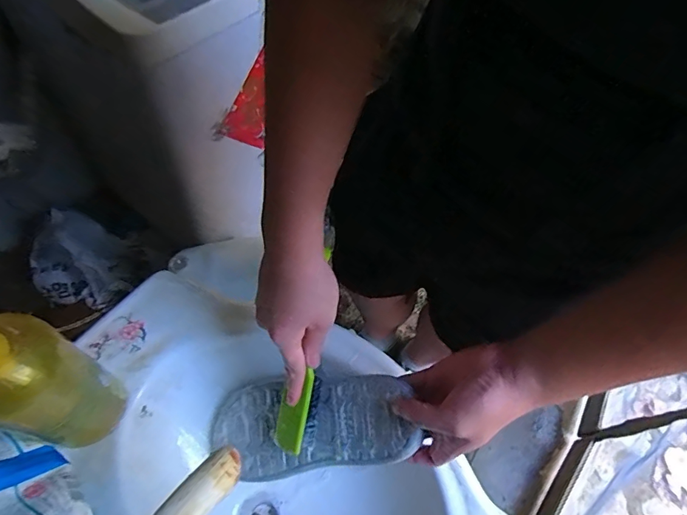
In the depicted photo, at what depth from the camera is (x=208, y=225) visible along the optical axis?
1.115 meters

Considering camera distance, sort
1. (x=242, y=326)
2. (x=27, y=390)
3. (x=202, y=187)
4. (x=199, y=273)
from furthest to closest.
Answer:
(x=202, y=187) → (x=199, y=273) → (x=242, y=326) → (x=27, y=390)

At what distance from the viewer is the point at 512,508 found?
1093 millimetres

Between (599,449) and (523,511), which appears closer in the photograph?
(523,511)

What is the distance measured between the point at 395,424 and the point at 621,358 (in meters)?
0.212

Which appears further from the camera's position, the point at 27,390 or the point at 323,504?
the point at 323,504

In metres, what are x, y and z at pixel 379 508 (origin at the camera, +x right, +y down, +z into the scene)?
(0.043, 0.305, 0.536)

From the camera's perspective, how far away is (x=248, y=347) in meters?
0.569

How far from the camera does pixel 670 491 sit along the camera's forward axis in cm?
119.4

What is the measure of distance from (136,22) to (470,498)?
2.526 ft

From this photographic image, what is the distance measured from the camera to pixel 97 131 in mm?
892

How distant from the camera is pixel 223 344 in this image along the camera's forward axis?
0.559 m

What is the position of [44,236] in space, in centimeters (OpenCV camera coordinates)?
(-82.2, -5.7, 121.5)

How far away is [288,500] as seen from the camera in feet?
1.845

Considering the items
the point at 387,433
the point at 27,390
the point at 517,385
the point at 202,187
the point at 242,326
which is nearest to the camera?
the point at 27,390

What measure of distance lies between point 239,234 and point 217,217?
73 mm

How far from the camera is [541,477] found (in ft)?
3.705

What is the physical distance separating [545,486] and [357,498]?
0.798 m

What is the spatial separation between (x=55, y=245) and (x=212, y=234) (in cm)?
45.1

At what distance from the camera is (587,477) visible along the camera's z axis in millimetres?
1177

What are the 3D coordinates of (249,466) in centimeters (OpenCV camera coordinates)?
(-11.3, 25.2, 53.1)

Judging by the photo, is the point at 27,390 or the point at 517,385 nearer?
the point at 27,390

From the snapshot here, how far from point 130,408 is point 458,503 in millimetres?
379
